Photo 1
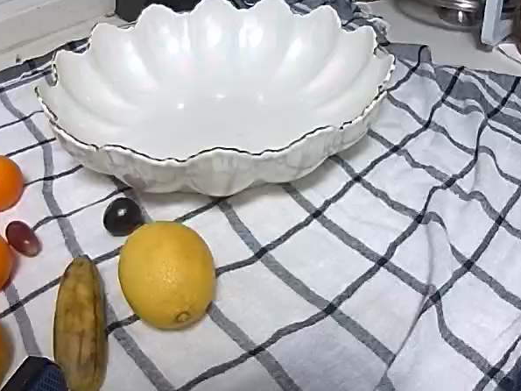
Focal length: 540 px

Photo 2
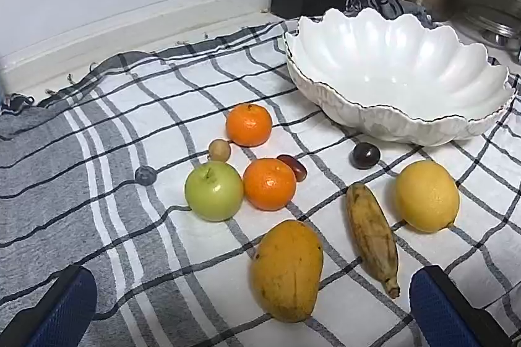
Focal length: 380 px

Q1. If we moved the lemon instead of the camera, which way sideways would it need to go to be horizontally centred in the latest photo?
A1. left

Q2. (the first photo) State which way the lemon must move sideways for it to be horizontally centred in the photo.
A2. right

